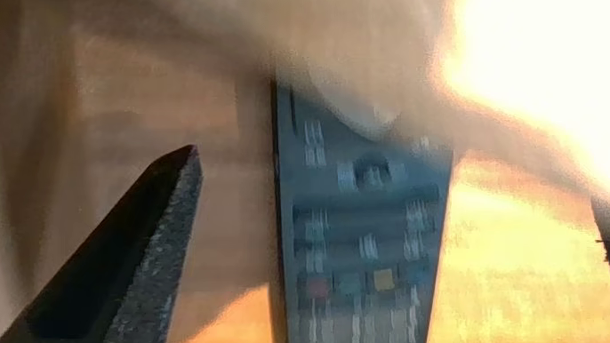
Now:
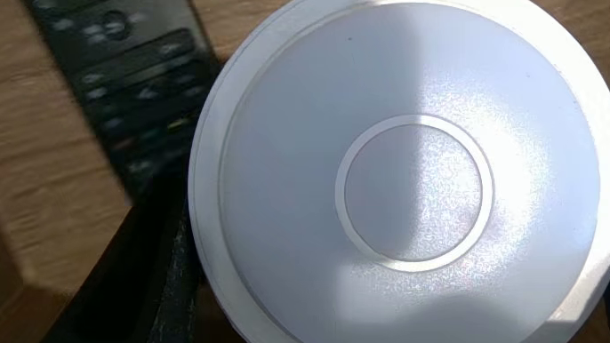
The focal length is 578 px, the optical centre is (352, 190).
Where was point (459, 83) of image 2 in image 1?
out of view
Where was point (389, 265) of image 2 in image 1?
out of view
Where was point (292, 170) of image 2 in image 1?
out of view
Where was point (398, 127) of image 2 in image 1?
out of view
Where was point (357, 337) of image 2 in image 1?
out of view
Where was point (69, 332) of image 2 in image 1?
on the gripper
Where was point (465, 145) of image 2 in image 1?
out of view
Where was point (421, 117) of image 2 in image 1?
out of view
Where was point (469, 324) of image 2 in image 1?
out of view
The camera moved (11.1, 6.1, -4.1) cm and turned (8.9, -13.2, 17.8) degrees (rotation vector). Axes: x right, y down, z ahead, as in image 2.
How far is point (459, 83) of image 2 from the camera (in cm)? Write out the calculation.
Match in image 1: out of view, so can't triangulate
Estimated depth ~ 8.7 cm
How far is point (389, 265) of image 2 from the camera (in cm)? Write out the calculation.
Match in image 1: out of view, so can't triangulate
Estimated depth ~ 8.9 cm
